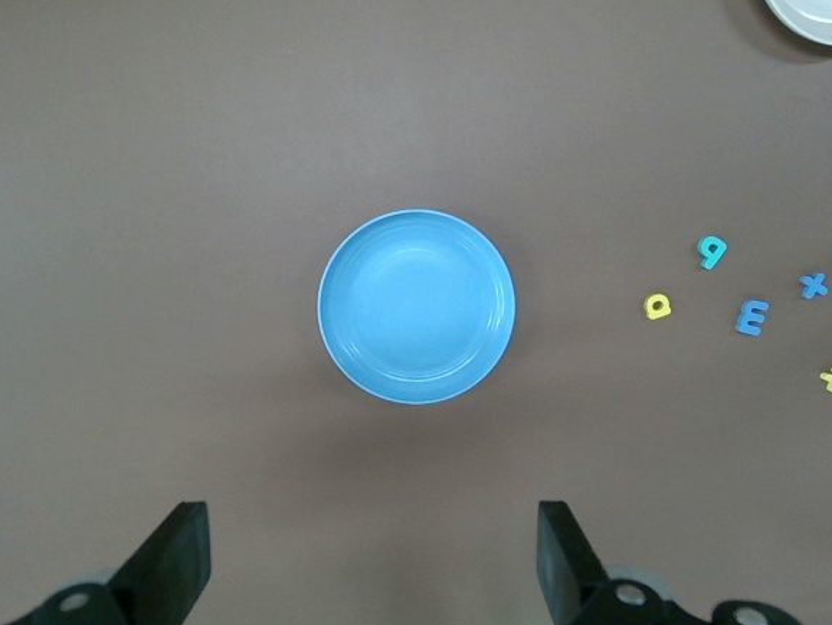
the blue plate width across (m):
0.195
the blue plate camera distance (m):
0.573
